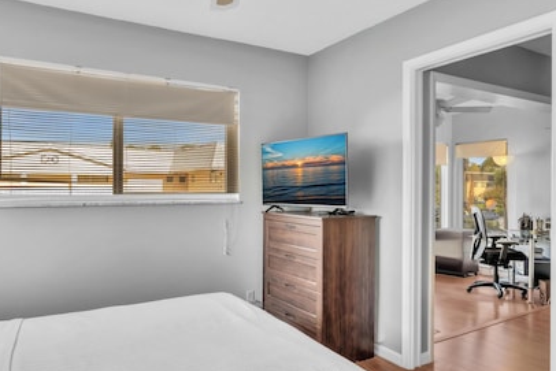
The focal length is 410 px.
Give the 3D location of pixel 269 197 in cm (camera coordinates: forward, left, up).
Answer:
(358, 8, -11)

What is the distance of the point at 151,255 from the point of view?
321 cm

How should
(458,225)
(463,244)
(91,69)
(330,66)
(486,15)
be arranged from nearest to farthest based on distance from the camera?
(486,15), (91,69), (330,66), (463,244), (458,225)

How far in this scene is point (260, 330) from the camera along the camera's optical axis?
193 cm

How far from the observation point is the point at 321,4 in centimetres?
292

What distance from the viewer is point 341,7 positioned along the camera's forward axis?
2965 millimetres

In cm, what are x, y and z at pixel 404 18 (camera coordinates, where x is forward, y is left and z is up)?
(307, -91, 121)

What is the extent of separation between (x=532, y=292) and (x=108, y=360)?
4.68 metres

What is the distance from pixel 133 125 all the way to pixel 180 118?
379 millimetres

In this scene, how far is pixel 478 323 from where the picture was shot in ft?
13.1

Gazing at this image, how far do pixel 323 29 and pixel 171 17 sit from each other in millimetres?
1190

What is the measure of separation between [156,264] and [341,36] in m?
2.42

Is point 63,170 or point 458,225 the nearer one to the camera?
point 63,170

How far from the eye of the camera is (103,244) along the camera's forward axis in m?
3.04

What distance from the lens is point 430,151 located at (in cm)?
310

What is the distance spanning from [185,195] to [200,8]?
1.44 metres

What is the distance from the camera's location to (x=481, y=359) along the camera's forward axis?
3175 mm

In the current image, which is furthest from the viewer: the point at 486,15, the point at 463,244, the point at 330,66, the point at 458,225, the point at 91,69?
the point at 458,225

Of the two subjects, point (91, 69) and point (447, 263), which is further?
point (447, 263)

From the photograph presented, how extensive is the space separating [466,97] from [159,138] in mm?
3086

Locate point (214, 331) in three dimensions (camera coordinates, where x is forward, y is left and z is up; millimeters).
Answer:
(1928, 304, -696)

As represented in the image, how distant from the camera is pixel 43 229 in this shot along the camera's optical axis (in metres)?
2.84

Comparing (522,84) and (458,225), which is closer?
(522,84)
